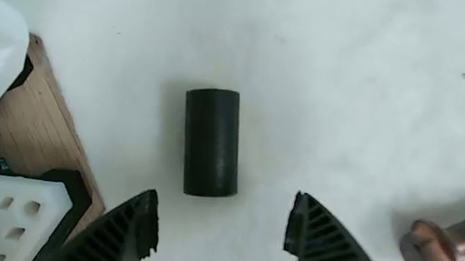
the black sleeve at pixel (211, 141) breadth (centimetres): 1.8
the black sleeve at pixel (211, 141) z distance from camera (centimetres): 13.5
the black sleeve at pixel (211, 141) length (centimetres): 3.6
